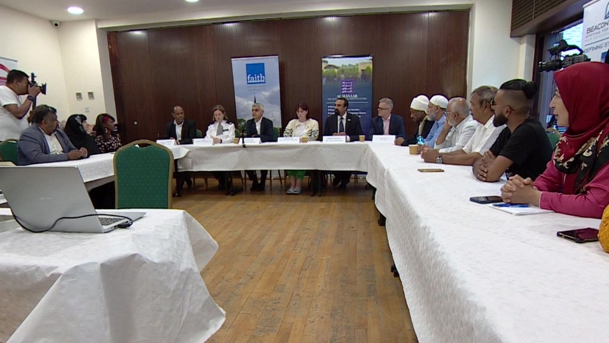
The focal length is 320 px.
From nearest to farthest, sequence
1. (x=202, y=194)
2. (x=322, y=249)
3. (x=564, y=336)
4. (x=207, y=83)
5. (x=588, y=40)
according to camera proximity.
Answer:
(x=564, y=336)
(x=322, y=249)
(x=588, y=40)
(x=202, y=194)
(x=207, y=83)

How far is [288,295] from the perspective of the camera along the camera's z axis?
72.9 inches

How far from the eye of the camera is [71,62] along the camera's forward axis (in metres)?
5.43

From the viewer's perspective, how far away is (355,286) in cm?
192

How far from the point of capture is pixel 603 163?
0.89 m

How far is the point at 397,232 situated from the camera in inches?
60.7

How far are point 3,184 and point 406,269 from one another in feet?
4.59

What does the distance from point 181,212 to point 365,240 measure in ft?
5.64

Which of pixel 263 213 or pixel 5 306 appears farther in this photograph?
pixel 263 213

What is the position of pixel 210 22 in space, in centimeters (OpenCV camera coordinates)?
(-152, -241, 523)

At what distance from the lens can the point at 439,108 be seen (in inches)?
130

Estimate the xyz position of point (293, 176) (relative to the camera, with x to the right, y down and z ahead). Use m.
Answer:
(-0.15, 0.06, 4.22)

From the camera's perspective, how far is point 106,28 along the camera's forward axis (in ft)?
17.7

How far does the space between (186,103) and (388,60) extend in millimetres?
3429

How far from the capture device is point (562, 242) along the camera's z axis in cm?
79

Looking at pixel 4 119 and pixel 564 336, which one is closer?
pixel 564 336

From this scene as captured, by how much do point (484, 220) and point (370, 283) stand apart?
3.64 ft

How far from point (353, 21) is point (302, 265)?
412 centimetres

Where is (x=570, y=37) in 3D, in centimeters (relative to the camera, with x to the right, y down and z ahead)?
(304, -154, 370)

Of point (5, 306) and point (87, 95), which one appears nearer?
point (5, 306)

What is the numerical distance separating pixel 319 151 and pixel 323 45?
7.10ft

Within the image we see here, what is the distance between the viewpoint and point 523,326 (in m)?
0.50

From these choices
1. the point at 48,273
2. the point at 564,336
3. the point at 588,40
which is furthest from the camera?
the point at 588,40
